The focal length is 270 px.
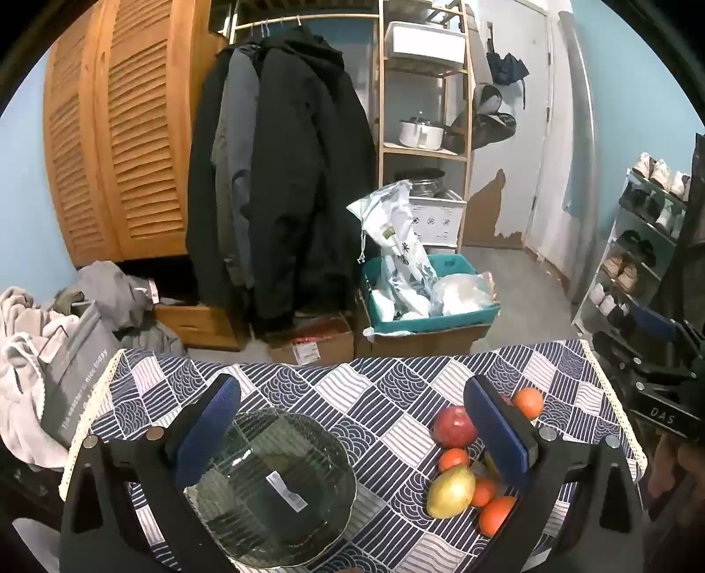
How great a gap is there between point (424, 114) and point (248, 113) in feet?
2.402

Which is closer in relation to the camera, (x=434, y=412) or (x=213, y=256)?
(x=434, y=412)

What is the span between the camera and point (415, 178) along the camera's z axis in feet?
2.841

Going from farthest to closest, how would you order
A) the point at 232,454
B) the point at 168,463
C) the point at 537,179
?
the point at 537,179
the point at 232,454
the point at 168,463

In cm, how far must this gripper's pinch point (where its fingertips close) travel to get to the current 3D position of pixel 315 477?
29.9

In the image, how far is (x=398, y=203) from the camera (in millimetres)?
674

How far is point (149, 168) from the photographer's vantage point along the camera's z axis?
533 mm

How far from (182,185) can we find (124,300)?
39.4 cm

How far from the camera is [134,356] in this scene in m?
0.447

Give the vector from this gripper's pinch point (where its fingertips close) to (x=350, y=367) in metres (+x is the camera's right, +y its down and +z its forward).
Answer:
(0.001, 0.089, 0.335)

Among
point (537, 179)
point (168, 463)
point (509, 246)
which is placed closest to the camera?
point (168, 463)

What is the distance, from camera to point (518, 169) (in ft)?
4.619

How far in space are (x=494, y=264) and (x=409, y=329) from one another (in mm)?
1269

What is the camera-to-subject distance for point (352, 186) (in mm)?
628

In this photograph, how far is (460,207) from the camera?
77.8 centimetres

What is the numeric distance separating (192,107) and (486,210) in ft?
5.731

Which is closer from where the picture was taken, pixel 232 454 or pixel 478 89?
pixel 232 454

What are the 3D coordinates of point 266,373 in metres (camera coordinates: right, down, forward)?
(-0.151, 0.137, 0.459)

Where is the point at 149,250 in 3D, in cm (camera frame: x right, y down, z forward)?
(-64.6, -15.1, 68.1)

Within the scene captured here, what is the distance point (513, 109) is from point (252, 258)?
1751mm

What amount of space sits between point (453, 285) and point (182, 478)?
706 mm

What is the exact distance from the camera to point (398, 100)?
83.7 centimetres

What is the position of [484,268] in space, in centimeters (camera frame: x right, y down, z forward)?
(83.5, -17.9, 153.8)

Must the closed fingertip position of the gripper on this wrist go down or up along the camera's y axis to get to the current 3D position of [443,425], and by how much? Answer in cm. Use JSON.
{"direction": "down", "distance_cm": 15.1}

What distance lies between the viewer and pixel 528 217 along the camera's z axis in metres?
1.620

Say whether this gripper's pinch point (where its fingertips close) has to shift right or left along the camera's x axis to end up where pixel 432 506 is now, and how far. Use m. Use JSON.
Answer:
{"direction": "right", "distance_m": 0.103}

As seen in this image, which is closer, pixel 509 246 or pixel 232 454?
pixel 232 454
